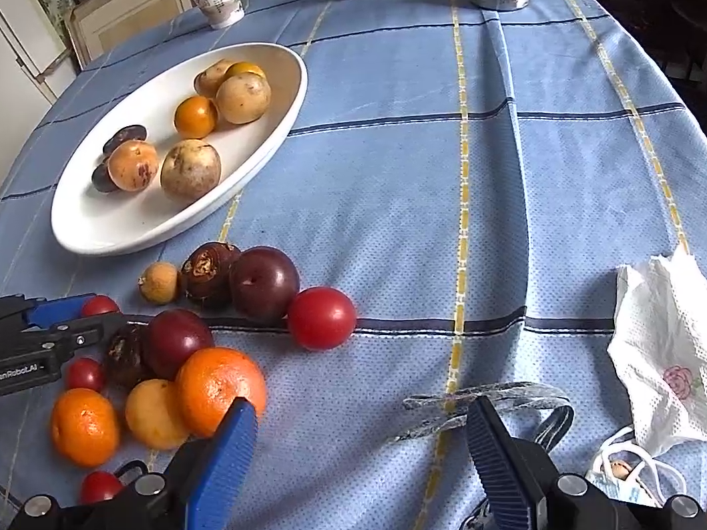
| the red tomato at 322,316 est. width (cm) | 3.3 |
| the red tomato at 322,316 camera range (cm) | 19.0 |
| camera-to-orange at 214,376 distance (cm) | 17.6 |
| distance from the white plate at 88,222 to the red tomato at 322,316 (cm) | 25.4 |
